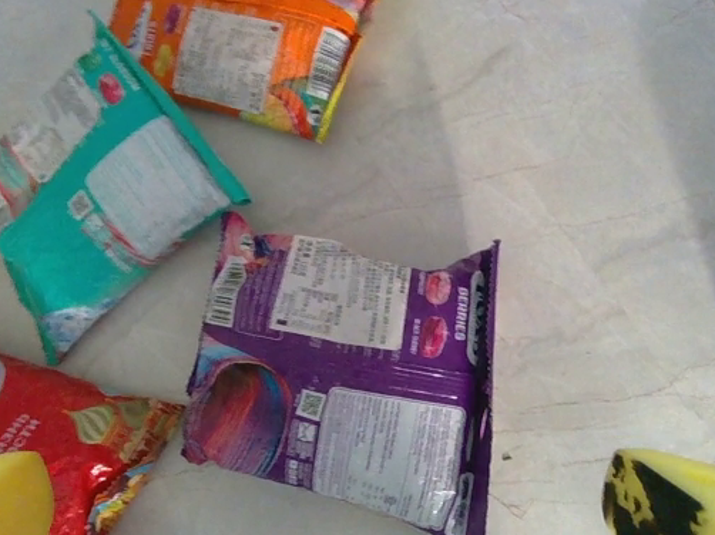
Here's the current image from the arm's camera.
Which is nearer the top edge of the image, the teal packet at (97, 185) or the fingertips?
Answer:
the teal packet at (97, 185)
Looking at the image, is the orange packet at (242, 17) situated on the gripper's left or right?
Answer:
left
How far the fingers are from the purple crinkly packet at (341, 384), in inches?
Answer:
around 6.0 inches
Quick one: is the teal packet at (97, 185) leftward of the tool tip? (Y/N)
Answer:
Y
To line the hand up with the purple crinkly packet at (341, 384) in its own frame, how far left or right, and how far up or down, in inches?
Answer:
0.3 inches right; 3.2 inches down
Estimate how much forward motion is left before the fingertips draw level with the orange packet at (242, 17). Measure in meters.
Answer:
around 0.264 meters
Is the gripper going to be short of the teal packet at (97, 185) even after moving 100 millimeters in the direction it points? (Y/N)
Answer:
Y
